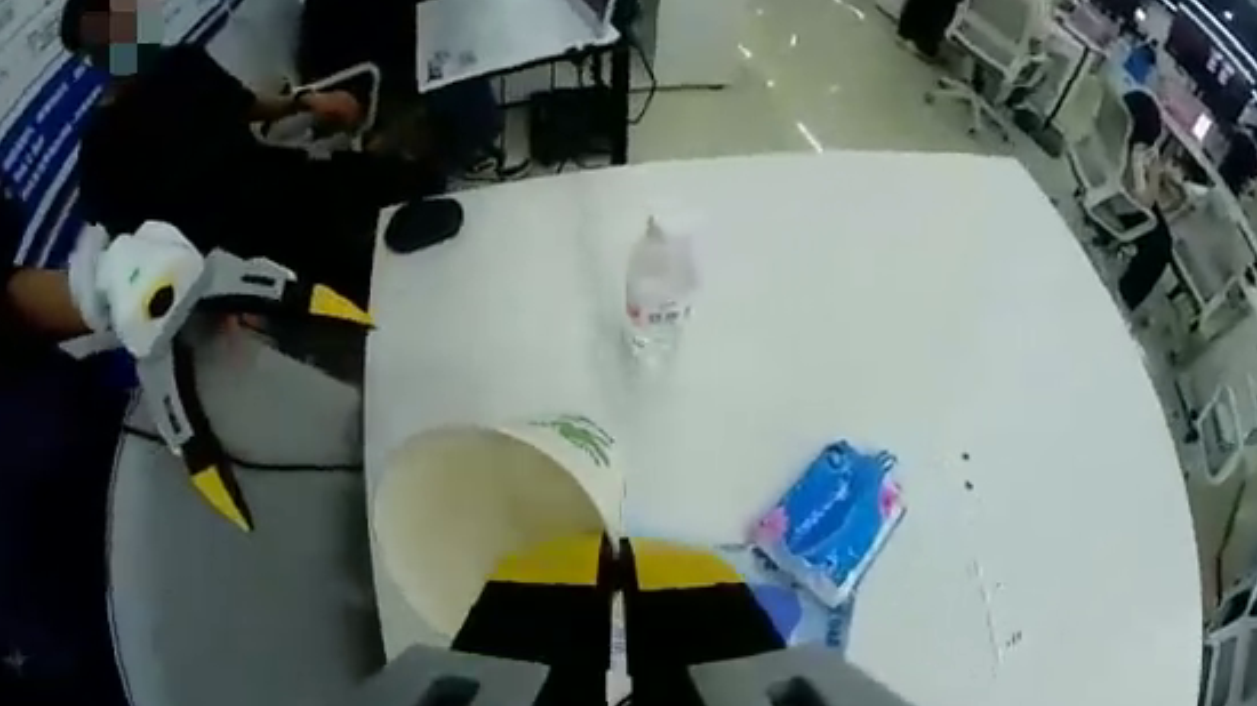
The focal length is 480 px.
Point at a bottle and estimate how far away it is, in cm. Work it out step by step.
Location: (661, 261)
Edge pixels: (627, 289), (695, 289)
Size in the image = 695 - 627 = 68 px
Physical size ~ 5.4 cm
Distance from the camera = focal length * physical size / size in the image = 480 * 5.4 / 68 = 38.1 cm
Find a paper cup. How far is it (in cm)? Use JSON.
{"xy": [467, 496], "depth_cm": 11.3}
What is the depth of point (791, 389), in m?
0.46
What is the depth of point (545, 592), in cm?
8.5
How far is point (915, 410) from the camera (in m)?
0.44
